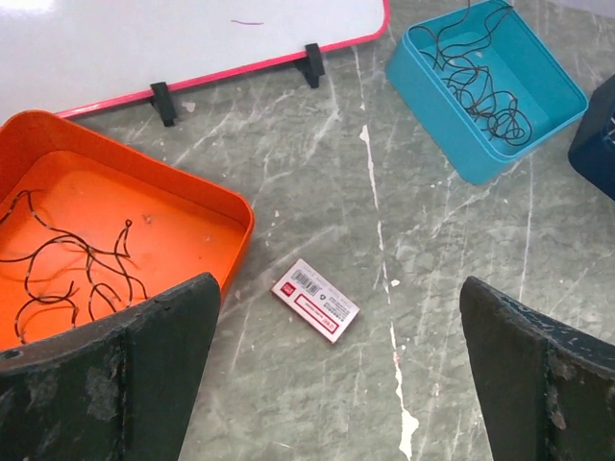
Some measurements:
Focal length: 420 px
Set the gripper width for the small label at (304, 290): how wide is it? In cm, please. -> I'd estimate 3.7 cm.
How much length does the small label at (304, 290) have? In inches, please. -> About 2.7 in.
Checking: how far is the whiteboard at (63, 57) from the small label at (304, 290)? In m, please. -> About 0.267 m.
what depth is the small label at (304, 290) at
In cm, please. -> Approximately 35.2 cm.
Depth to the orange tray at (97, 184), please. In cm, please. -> Maybe 34.2 cm.
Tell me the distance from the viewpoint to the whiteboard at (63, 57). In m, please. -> 0.325 m.
